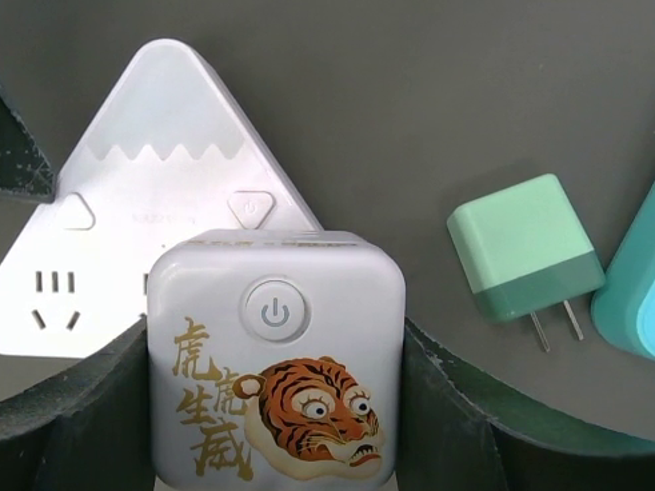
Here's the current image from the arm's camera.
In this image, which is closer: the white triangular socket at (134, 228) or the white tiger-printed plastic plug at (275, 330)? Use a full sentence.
Of the white triangular socket at (134, 228) and the white tiger-printed plastic plug at (275, 330), the lower depth value goes to the white tiger-printed plastic plug.
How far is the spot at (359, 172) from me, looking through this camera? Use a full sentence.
The camera is separated from the spot at (359, 172) by 21.9 cm.
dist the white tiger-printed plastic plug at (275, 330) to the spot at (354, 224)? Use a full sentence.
Measured point to point, the white tiger-printed plastic plug at (275, 330) and the spot at (354, 224) are 11.2 cm apart.
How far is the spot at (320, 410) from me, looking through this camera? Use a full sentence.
The distance from the camera to the spot at (320, 410) is 11.1 cm.
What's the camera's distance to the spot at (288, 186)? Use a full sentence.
Seen from the camera, the spot at (288, 186) lies at a depth of 18.0 cm.
